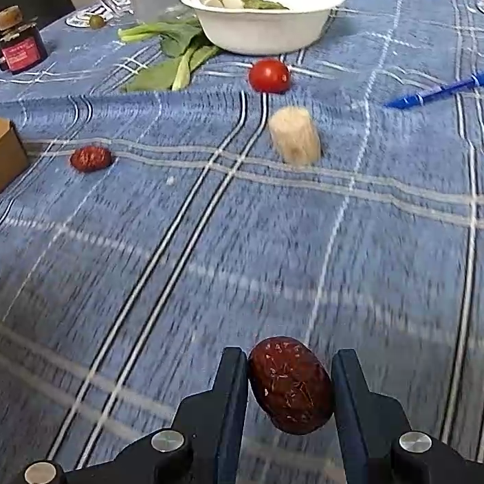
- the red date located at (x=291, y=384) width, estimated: 0.021 meters
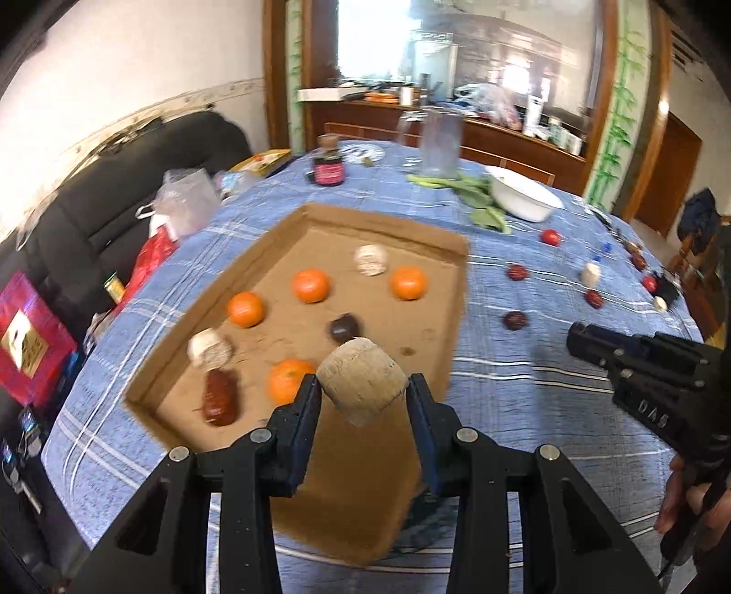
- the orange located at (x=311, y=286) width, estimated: 0.035 meters
